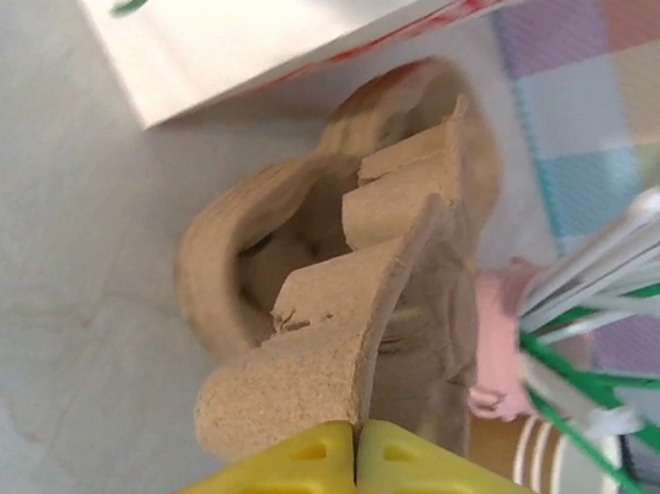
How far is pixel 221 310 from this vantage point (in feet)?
0.76

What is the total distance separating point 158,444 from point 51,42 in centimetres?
20.5

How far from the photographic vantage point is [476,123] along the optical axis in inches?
13.61

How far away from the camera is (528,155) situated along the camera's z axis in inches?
21.76

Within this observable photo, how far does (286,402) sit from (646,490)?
0.74 metres

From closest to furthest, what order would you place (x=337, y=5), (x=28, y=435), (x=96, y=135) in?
(x=337, y=5) < (x=28, y=435) < (x=96, y=135)

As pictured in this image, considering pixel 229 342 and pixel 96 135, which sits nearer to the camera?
pixel 229 342

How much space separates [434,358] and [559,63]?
0.46 m

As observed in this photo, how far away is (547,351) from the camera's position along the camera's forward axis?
0.32 m

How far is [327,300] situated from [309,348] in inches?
0.85

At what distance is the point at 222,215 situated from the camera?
0.24 metres

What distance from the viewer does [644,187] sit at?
0.53m

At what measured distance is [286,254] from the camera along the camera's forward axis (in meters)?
0.29

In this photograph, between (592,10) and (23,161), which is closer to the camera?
(23,161)

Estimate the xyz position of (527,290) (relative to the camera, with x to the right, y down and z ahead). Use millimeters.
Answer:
(114, 25, 326)

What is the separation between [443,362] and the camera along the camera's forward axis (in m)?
0.16

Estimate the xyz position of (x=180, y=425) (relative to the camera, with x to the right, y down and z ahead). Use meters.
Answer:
(-0.079, 0.095, 0.306)

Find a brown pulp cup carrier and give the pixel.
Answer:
[322,267]
